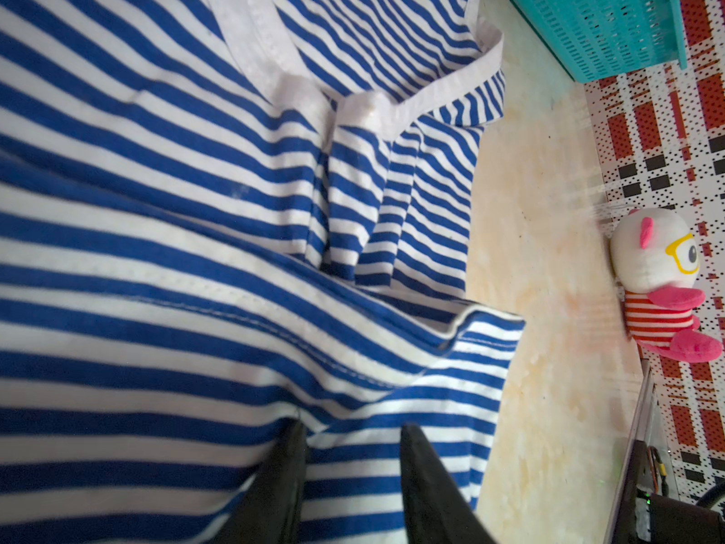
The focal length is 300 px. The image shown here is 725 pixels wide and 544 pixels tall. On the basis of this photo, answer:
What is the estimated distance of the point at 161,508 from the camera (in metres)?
0.069

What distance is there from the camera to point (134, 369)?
0.070 metres

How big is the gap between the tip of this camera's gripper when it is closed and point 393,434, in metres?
0.020

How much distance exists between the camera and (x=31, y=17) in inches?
2.47

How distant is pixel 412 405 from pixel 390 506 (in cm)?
3.1

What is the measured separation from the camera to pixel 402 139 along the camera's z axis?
0.480ft

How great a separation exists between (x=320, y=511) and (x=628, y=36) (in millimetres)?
554

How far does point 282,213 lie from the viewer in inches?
3.85

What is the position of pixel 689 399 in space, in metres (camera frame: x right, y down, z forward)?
(0.570, 0.208, 0.564)

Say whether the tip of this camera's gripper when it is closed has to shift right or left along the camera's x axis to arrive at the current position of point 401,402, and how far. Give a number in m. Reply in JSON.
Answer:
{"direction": "right", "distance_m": 0.019}

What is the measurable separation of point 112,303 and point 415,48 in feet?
0.597

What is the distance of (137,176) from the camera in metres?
0.075

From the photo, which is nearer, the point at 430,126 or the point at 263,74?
the point at 263,74

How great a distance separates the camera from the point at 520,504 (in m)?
0.197

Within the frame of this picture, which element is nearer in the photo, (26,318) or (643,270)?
(26,318)

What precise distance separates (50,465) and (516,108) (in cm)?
34.9

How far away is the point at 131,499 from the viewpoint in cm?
6.7

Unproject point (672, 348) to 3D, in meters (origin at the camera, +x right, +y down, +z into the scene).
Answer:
(0.427, 0.099, 0.445)

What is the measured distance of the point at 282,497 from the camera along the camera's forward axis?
6.7 cm

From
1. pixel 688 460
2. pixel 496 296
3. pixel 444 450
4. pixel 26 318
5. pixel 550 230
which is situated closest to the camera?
pixel 26 318

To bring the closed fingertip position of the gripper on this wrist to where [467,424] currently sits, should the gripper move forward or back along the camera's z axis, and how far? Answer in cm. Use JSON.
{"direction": "forward", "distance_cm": 3.9}

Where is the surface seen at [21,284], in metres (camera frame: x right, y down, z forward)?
(-0.070, 0.002, 0.059)

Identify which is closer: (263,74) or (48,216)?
(48,216)

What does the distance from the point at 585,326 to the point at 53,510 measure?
0.407 m

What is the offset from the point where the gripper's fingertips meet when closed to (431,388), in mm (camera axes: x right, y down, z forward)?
(32, -7, 27)

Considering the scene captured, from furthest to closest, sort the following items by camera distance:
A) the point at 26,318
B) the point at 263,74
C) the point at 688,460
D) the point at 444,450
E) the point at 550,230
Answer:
the point at 688,460, the point at 550,230, the point at 444,450, the point at 263,74, the point at 26,318
